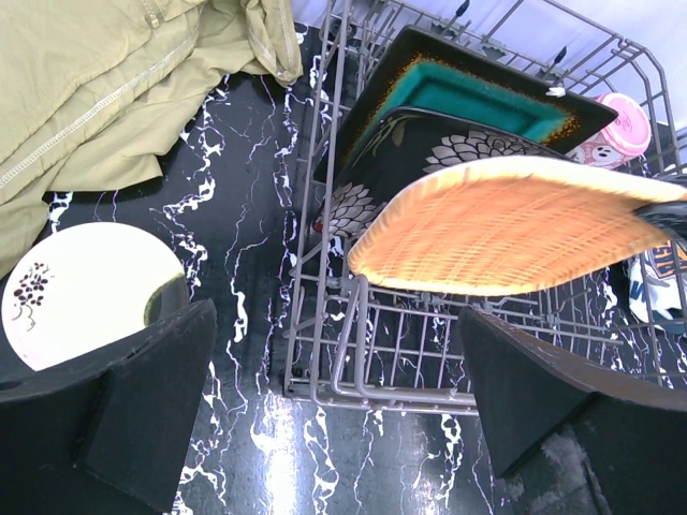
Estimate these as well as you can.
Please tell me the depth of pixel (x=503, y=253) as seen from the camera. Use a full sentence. In camera coordinates, pixel (x=503, y=253) has a depth of 13.5 inches.
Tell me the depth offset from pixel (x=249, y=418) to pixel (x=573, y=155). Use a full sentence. The depth of pixel (x=573, y=155) minus the depth of pixel (x=249, y=418) comes out to 4.4 inches.
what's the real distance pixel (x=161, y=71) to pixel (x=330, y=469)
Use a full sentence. Pixel (x=330, y=469) lies at a distance from pixel (x=161, y=71) of about 18.0 inches.
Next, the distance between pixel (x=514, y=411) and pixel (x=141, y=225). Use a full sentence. The distance from pixel (x=514, y=411) to pixel (x=141, y=225) is 16.4 inches.
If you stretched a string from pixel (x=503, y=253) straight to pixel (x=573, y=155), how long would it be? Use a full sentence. The actual distance between pixel (x=503, y=253) and pixel (x=573, y=155) is close to 10.9 inches.
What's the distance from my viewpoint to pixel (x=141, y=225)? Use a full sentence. In this image, the depth of pixel (x=141, y=225) is roughly 16.8 inches.
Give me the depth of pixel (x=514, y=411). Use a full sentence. In this image, the depth of pixel (x=514, y=411) is roughly 4.1 inches.
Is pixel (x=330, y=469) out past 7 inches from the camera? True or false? True
